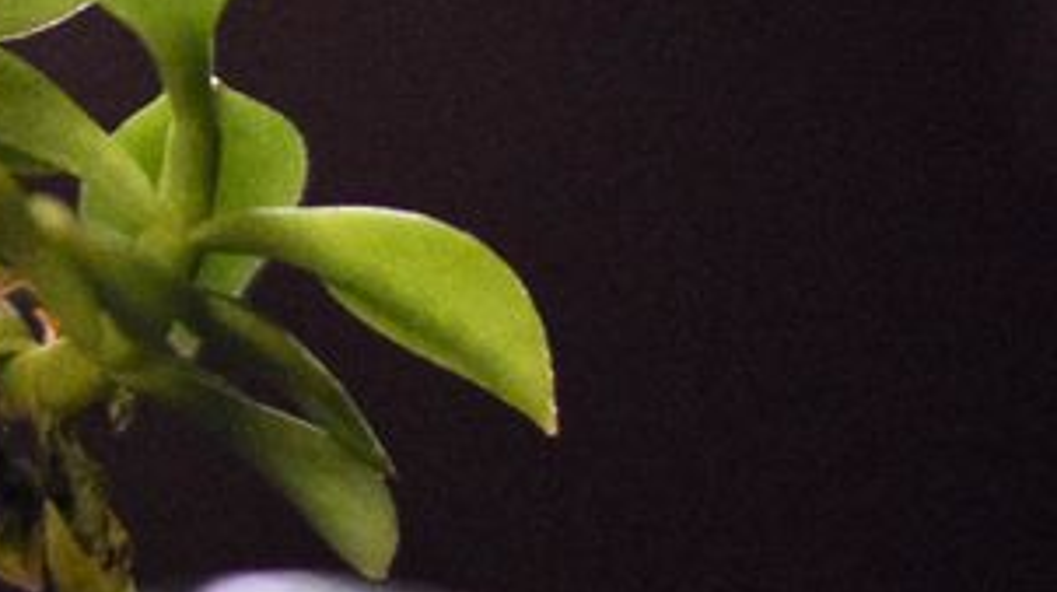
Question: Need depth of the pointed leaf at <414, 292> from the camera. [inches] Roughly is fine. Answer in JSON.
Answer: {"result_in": 15}

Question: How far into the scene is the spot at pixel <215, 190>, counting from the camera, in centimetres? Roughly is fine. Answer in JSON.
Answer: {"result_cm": 38}

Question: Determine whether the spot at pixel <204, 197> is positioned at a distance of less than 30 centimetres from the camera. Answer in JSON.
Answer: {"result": false}

